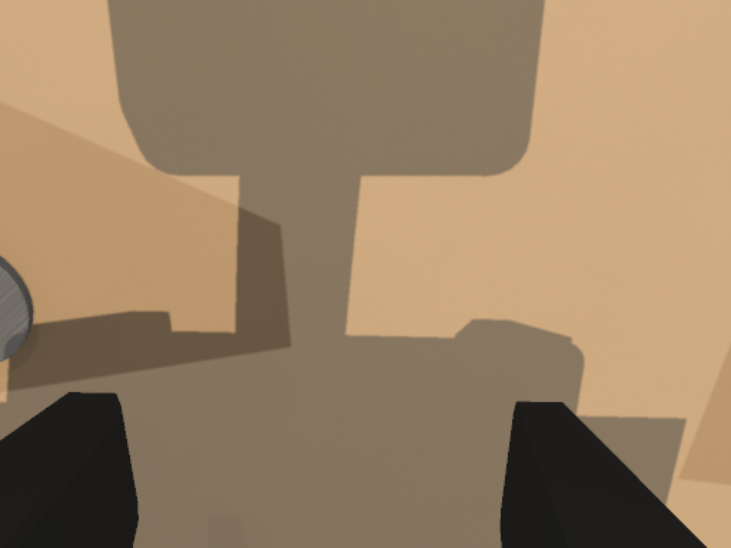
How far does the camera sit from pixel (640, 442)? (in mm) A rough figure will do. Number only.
128
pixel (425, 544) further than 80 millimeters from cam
Yes
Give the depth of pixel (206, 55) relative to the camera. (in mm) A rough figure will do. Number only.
101
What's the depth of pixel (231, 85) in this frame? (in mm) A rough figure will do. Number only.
103
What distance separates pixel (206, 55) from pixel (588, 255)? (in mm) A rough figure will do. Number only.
54
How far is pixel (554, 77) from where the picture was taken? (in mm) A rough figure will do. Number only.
101
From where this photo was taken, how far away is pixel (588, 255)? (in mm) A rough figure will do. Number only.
113
